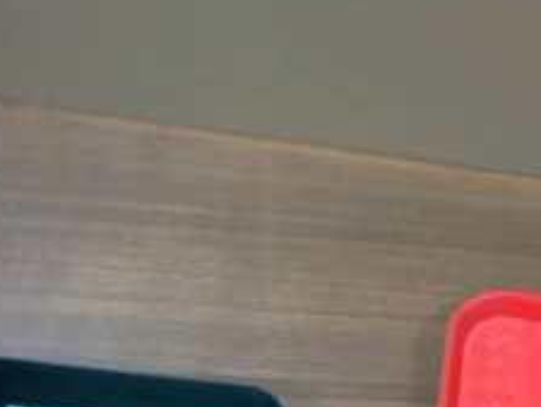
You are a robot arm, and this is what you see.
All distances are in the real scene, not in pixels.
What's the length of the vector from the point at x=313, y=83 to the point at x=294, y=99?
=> 24mm
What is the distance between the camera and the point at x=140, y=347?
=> 528mm
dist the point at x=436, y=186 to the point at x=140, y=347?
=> 264mm
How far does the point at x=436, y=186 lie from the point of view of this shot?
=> 636mm
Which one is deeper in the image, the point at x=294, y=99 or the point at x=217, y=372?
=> the point at x=294, y=99
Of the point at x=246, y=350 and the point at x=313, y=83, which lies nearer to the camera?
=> the point at x=246, y=350
